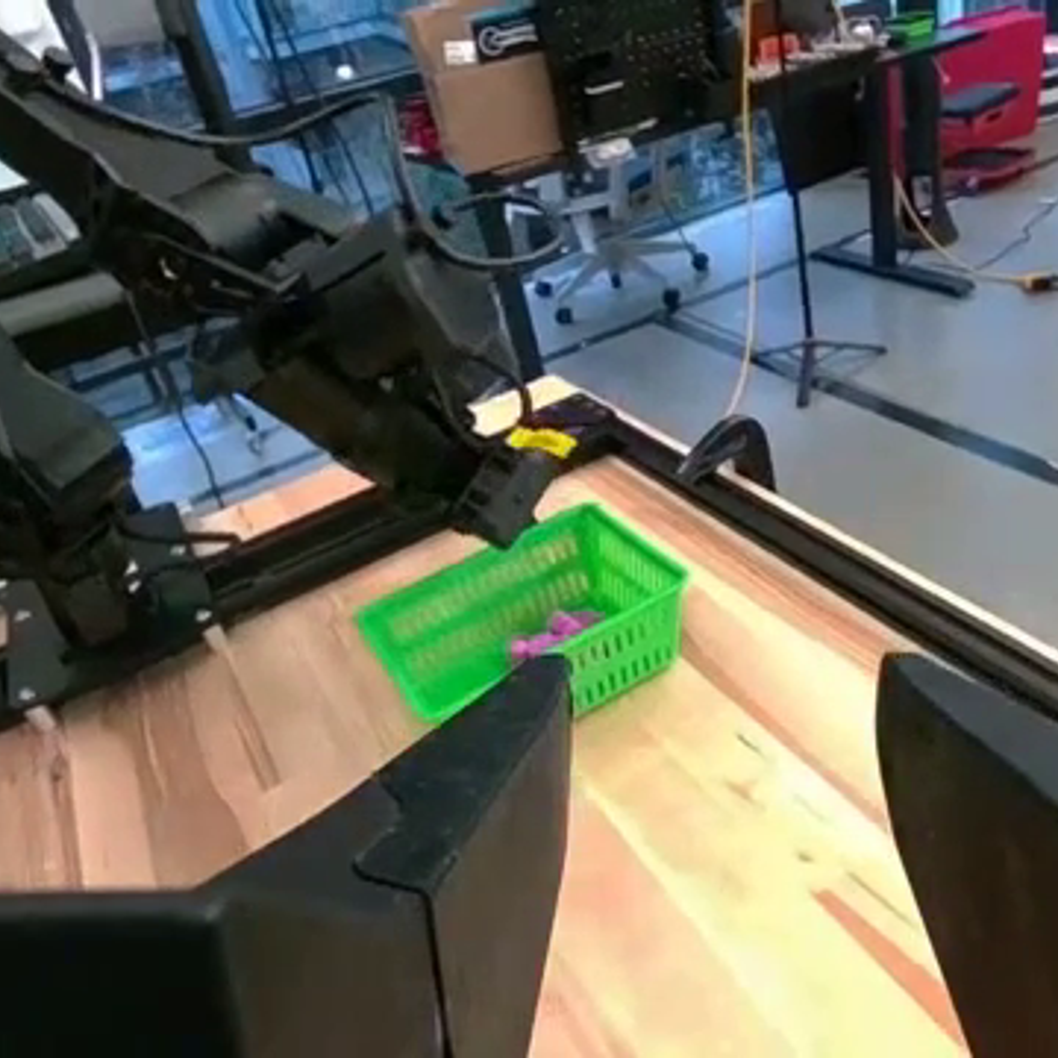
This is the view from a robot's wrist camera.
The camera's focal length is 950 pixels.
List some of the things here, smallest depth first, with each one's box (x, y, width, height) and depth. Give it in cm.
1. cardboard box: [403, 0, 158, 173], 218.2 cm
2. black desk: [814, 26, 171, 271], 280.9 cm
3. office chair: [532, 144, 179, 182], 356.3 cm
4. red case: [938, 9, 108, 147], 378.6 cm

